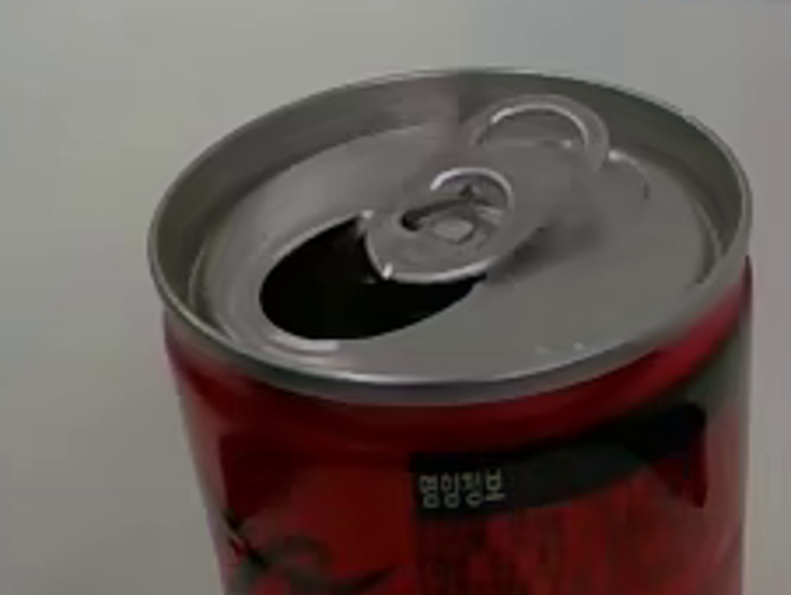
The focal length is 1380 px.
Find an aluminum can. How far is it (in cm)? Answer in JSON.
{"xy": [463, 593], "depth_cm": 11.0}
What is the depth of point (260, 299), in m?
0.115
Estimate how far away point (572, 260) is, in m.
0.114
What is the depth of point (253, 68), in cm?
39.3
